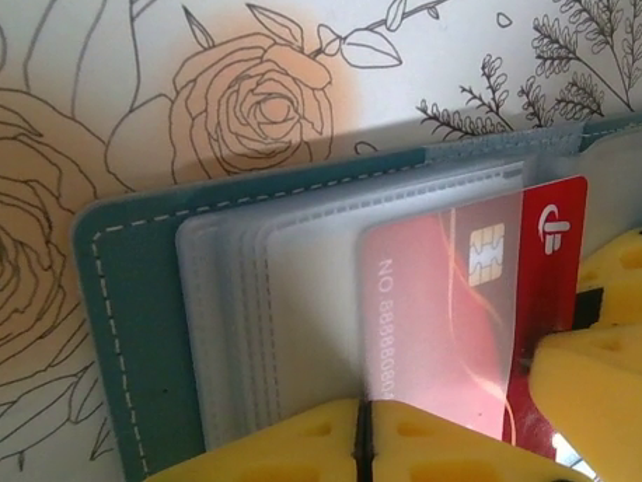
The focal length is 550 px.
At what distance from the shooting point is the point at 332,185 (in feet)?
0.289

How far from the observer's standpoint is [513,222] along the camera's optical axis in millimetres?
99

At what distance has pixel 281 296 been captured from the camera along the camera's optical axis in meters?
0.081

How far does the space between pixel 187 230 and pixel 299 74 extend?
29 mm

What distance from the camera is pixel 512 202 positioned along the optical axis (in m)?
0.098

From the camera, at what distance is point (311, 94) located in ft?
0.277

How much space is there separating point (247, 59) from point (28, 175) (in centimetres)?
3.2

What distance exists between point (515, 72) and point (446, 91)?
1.8cm

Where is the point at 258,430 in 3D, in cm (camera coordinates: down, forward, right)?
(2.7, 7.9, -0.9)

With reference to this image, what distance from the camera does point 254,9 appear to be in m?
0.076

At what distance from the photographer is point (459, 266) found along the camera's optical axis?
0.311ft

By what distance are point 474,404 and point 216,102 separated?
0.245 feet

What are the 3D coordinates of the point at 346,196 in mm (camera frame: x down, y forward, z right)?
(-7, 84, 4)

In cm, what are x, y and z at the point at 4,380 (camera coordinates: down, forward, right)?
(1.8, 7.5, -4.2)

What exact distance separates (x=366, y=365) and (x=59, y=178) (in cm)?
5.4

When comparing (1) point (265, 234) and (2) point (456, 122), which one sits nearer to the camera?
(1) point (265, 234)

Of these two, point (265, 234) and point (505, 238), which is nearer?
point (265, 234)

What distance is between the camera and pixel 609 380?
94 millimetres

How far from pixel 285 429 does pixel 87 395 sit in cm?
2.9

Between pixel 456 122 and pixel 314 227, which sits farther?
pixel 456 122

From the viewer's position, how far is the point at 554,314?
0.370ft
